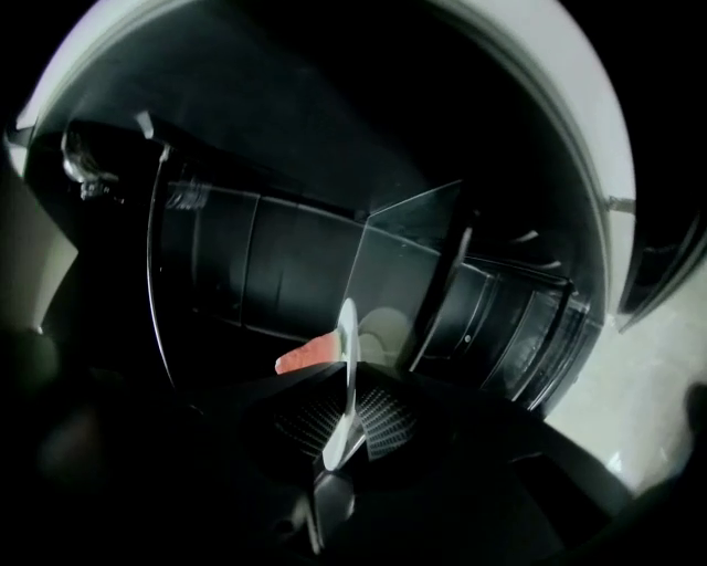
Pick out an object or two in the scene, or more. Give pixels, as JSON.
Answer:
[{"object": "glass panel", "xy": [414, 237]}]

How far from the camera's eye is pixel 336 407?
90mm
